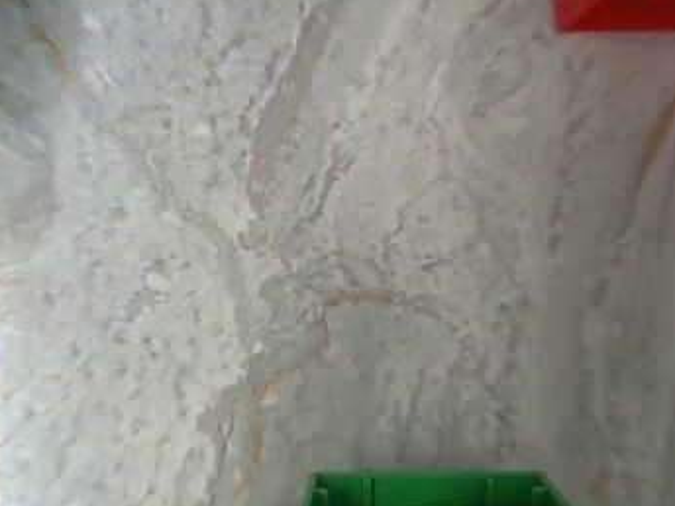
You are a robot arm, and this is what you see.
Give the depth of the spot at pixel x=216, y=138 relative to the camera. Give it in metres. A rough figure will do. Around 0.12 m
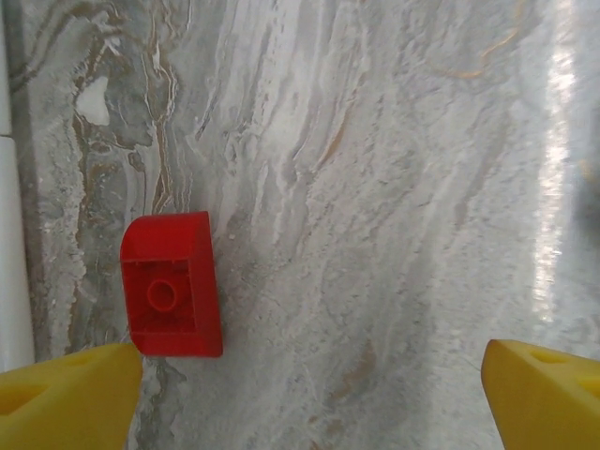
Give the depth of the spot at pixel x=118, y=50 relative to the camera. Give it in metres. A rough figure will do. Around 0.16 m
